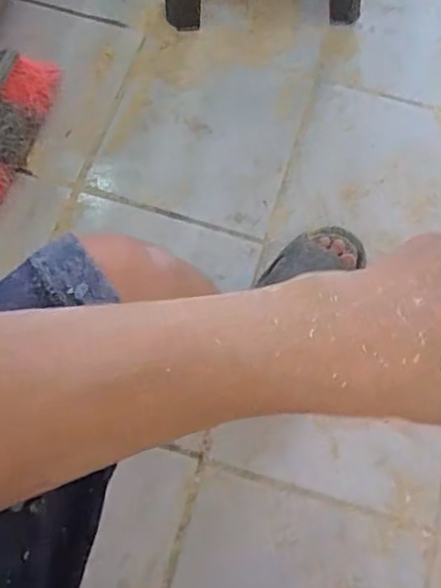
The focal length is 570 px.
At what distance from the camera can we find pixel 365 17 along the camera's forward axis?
0.95 meters

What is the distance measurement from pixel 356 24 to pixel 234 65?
0.776 feet

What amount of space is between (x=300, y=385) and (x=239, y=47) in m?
0.83

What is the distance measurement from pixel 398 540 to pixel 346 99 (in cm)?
64.3

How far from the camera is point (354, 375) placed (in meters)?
0.21

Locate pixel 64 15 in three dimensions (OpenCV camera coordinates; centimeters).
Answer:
(-28.0, -49.5, 97.3)

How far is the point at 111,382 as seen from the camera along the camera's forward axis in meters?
0.23

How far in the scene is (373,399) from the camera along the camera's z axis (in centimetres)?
21.6

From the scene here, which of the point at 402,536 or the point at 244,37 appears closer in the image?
the point at 402,536

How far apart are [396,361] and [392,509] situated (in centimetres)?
63.6

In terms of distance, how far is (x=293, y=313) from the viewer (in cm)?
22.2

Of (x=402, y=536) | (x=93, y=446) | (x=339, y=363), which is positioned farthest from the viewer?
(x=402, y=536)

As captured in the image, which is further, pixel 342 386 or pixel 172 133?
pixel 172 133

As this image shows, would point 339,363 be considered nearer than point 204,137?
Yes

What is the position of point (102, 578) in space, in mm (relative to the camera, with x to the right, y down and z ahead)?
(-137, 329, 778)

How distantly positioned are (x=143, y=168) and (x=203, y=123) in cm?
12.0

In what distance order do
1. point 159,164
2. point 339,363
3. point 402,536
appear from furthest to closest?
point 159,164 > point 402,536 > point 339,363

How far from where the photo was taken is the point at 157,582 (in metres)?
0.78

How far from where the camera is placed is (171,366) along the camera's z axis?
22.5 centimetres

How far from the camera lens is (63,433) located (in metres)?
0.24

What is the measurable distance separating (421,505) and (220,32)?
2.539ft

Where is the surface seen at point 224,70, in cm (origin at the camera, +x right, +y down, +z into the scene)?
(0.6, -37.2, 91.0)

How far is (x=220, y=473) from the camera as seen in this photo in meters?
0.80
